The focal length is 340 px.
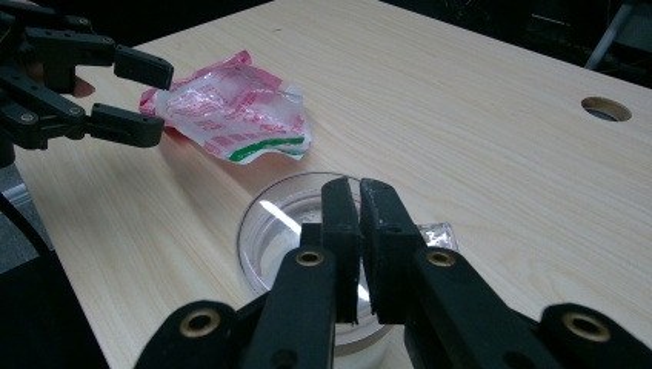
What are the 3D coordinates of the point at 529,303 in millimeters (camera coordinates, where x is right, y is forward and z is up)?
(141, 229, -83)

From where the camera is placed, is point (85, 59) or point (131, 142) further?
point (85, 59)

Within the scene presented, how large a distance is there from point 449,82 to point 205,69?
0.977ft

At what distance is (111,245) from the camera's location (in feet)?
0.872

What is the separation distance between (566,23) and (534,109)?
1.828 meters

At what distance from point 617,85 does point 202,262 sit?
52.5 cm

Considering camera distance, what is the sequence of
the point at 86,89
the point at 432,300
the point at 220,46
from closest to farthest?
the point at 432,300 → the point at 86,89 → the point at 220,46

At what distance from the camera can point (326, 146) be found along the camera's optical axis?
34.1 centimetres

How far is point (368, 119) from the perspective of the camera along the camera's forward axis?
37.2cm

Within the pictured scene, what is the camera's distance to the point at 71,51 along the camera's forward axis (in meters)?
0.233

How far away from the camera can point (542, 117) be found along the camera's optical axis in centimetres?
37.4

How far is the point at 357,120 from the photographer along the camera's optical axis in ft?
1.218

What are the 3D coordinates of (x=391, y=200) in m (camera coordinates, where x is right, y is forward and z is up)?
(0.018, 0.094, -0.005)

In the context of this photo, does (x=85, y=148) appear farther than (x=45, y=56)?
Yes

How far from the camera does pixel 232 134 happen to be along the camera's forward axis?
11.03 inches

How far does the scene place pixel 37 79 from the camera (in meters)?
0.234

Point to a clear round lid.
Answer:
[283,223]

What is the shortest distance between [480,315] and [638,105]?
0.490 m
